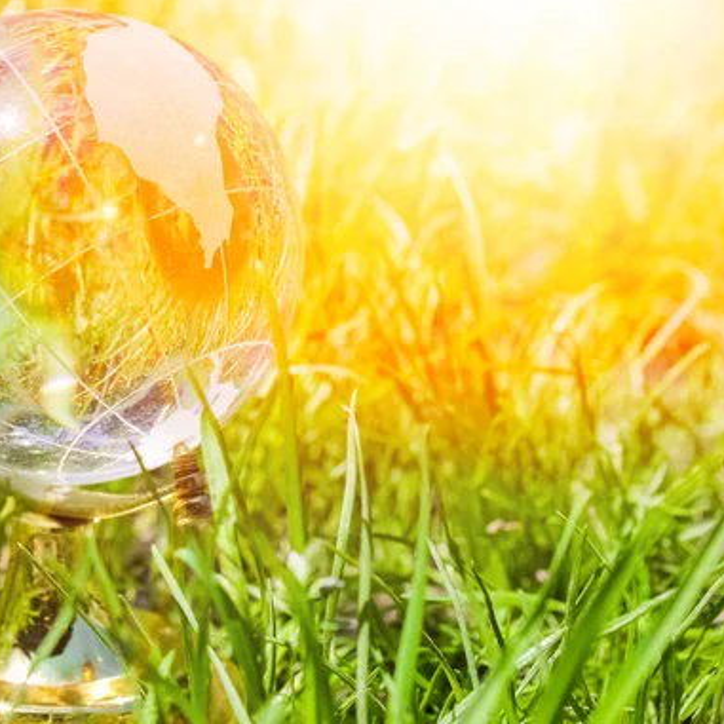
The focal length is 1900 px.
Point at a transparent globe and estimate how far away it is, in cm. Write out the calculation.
Position in the image: (61, 247)
Edge pixels: (50, 506), (76, 12)
Size in the image = √((76 − 50)² + (506 − 12)²) = 495 px
True size ≈ 7.6 cm
Depth = focal length × true size / size in the image = 1900 × 7.6 / 495 = 29.2 cm
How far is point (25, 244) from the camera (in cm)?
28.7
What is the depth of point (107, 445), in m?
0.297
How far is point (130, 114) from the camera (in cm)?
28.6
